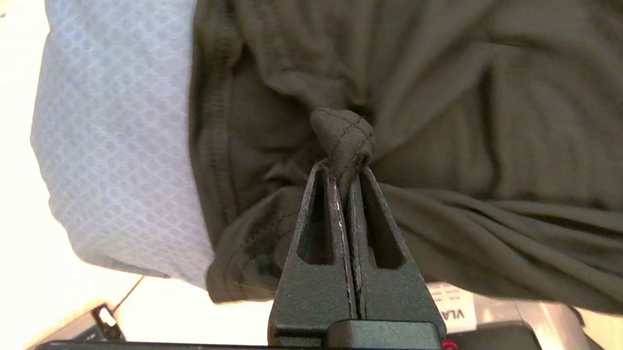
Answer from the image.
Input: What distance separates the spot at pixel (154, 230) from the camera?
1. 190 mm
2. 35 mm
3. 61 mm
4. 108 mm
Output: 1
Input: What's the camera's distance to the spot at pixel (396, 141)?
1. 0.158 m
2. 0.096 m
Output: 1
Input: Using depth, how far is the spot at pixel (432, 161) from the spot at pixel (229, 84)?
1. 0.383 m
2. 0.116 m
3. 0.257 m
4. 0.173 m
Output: 2
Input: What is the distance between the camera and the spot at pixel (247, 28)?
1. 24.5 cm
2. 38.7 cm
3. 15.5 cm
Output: 3
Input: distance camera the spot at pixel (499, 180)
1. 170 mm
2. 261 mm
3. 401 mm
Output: 1
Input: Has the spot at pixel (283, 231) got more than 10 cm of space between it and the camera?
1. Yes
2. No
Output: 1
